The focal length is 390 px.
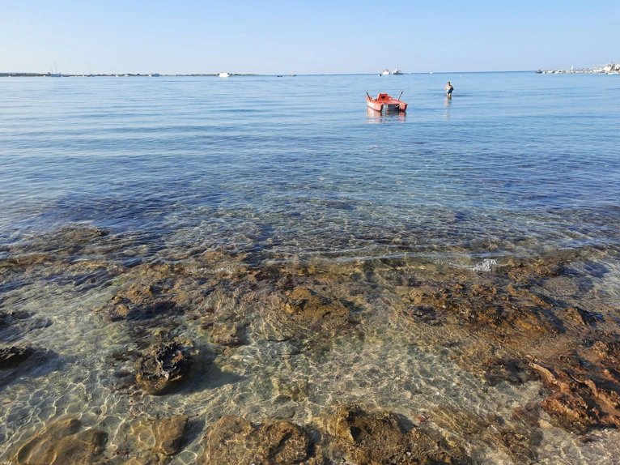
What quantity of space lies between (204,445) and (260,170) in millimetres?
14618

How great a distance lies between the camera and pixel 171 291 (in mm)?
7770

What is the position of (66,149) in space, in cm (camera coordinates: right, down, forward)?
(-1428, -488, 2291)

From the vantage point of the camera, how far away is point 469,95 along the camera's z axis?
70912 mm

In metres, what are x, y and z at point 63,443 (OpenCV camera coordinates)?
(-2.83, 2.42, 4.52)

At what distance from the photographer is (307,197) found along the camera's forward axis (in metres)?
13.8

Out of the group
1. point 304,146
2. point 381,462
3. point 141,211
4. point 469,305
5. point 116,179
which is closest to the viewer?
point 381,462

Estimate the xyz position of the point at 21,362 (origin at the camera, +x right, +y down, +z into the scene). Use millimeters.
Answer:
(-4272, 1923, 5807)

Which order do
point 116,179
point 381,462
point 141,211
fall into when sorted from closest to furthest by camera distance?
point 381,462
point 141,211
point 116,179

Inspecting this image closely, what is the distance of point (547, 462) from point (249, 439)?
3278 millimetres

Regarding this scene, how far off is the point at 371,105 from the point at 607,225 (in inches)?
1413

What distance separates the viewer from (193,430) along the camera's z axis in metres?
4.71

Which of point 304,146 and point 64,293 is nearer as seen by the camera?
point 64,293

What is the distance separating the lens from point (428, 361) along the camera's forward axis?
5.77 metres

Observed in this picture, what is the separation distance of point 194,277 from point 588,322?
7353 millimetres

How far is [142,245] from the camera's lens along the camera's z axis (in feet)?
32.3

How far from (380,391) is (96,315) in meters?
5.06

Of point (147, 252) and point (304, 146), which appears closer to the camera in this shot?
point (147, 252)

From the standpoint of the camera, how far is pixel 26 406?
504 cm

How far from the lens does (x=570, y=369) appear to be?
5504 mm

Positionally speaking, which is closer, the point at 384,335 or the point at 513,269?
the point at 384,335

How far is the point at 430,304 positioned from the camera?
7202 mm

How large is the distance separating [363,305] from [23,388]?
17.4 ft
